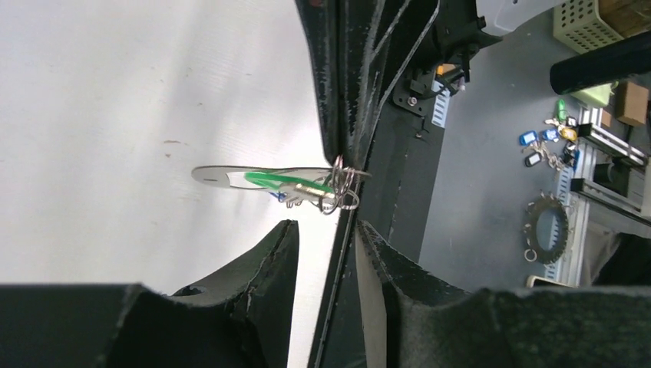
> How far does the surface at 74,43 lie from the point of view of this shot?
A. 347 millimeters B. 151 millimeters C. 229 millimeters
A
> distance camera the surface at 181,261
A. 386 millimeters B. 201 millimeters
A
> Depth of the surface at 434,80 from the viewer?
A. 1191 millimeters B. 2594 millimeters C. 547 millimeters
C
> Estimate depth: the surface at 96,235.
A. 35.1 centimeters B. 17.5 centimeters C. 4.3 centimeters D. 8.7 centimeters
A
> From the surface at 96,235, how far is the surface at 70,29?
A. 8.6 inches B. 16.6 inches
A
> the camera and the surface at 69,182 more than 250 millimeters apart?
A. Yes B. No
A
